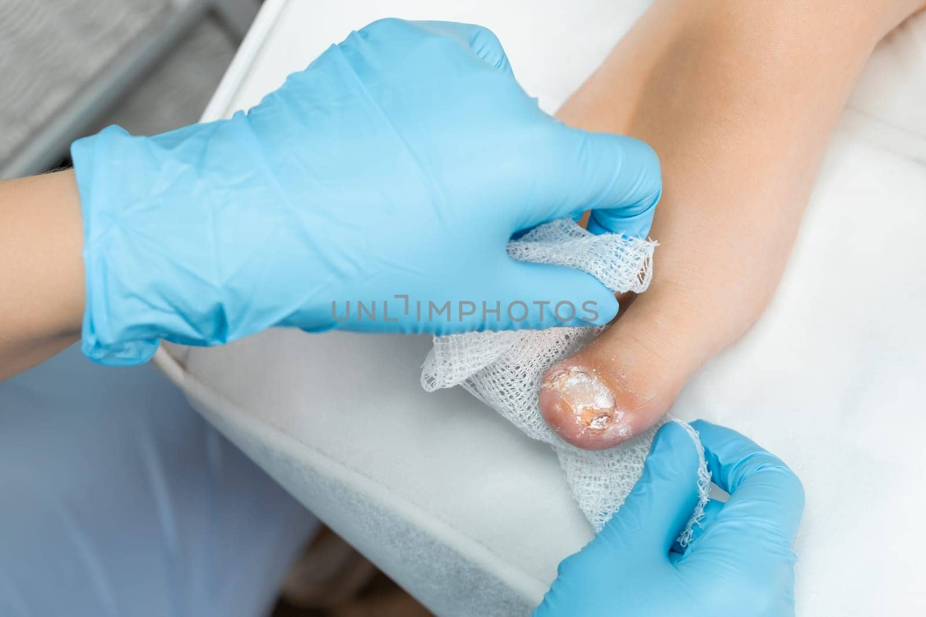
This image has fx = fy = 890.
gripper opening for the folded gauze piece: 8 cm
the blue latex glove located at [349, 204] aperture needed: 8 cm
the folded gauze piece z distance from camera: 29 cm
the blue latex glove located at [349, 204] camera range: 25 cm
